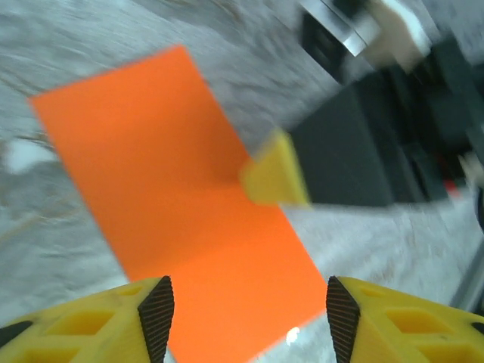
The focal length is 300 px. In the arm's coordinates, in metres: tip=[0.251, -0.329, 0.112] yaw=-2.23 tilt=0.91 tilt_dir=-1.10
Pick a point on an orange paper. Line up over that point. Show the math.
Orange paper: pixel (181, 189)
Going straight down, the gripper lands at: (169, 291)
Offset right in the image ≈ 0.002 m
Offset up in the image ≈ 0.062 m
Image right, in the arm's axes = (cos(yaw), sin(yaw)) = (cos(-2.23), sin(-2.23)) = (-0.612, -0.790)
Image up, in the arm's axes = (-sin(yaw), cos(yaw)) = (0.790, -0.612)
Move = offset right * image right + offset up * image up = 0.002 * (-0.612, -0.790) + 0.062 * (0.790, -0.612) = (0.048, -0.040) m
New position = tip + move = (0.251, -0.329) + (0.048, -0.040) = (0.299, -0.369) m
Length of the move = sqrt(0.048^2 + (-0.040)^2) = 0.062 m
Already lined up (within 0.02 m)? 0.062 >= 0.02, so no
